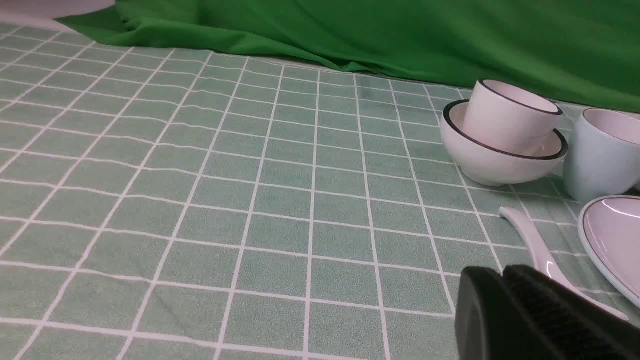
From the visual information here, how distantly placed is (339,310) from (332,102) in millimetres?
307

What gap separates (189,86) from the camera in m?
0.51

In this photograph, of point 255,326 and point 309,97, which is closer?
point 255,326

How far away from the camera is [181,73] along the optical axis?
53.9 cm

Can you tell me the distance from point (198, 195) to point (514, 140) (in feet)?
0.88

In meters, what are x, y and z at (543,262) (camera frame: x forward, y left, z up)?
(0.334, -0.163, -0.056)

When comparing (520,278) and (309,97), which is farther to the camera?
(309,97)

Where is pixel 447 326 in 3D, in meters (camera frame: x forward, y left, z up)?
(0.287, -0.079, -0.089)

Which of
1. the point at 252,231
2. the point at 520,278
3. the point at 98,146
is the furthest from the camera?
the point at 98,146

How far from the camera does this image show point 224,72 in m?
0.56

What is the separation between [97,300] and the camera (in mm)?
265

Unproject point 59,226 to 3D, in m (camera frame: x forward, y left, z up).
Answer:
(0.308, 0.178, -0.028)

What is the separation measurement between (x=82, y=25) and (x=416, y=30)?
44.4 cm

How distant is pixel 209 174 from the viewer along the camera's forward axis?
0.38 m

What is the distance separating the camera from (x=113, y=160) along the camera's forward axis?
1.245 ft

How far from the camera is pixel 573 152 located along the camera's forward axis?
1.376 ft

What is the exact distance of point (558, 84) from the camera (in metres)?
0.64

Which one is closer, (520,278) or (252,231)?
(520,278)

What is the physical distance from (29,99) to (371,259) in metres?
0.37

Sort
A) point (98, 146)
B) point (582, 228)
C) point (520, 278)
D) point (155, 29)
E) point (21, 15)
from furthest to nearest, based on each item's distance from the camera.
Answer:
point (21, 15) → point (155, 29) → point (98, 146) → point (582, 228) → point (520, 278)

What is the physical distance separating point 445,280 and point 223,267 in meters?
0.15

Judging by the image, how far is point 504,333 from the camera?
3.48 inches

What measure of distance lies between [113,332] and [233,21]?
0.47m
